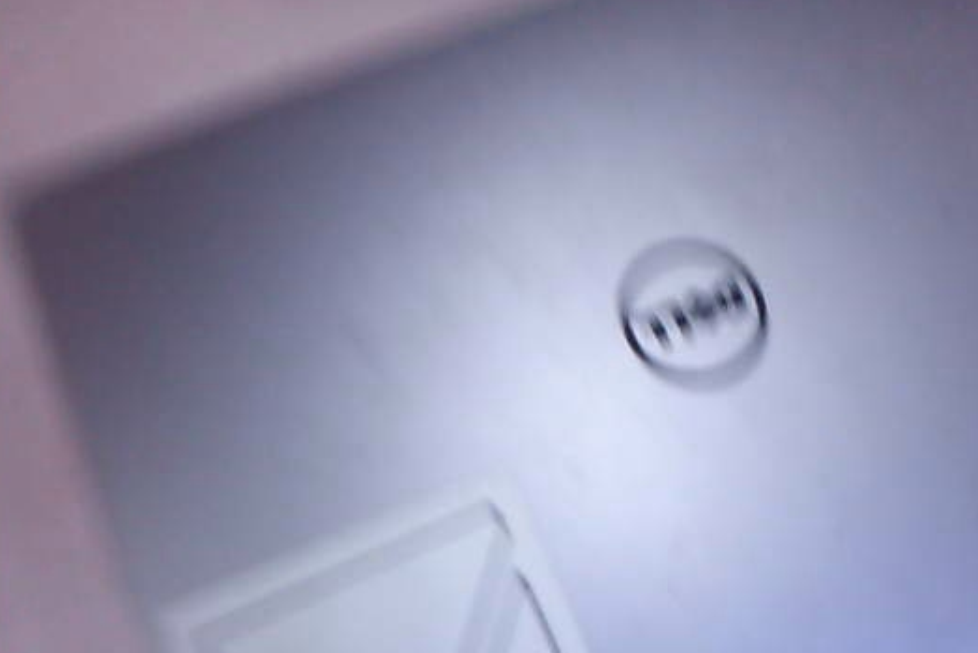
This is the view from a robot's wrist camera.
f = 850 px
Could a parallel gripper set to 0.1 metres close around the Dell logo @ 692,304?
yes
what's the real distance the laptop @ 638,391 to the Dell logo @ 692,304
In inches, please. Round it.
1 inch
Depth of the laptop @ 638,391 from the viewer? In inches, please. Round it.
9 inches
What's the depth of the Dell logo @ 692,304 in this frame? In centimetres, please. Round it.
23 centimetres
